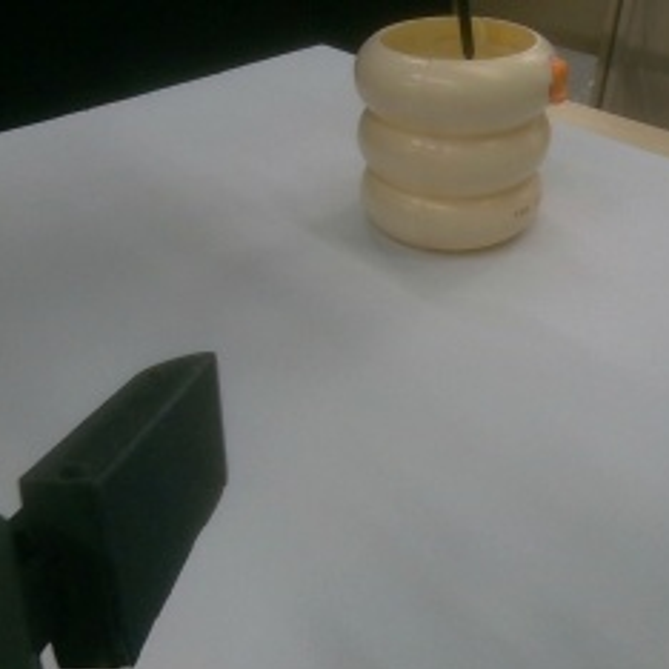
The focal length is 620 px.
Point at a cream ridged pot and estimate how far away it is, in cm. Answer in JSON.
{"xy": [453, 124], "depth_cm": 28.7}
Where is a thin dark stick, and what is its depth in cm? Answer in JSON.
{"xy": [470, 44], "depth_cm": 31.7}
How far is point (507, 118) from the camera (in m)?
0.288
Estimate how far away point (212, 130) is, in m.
0.463
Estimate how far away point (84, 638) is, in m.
0.069
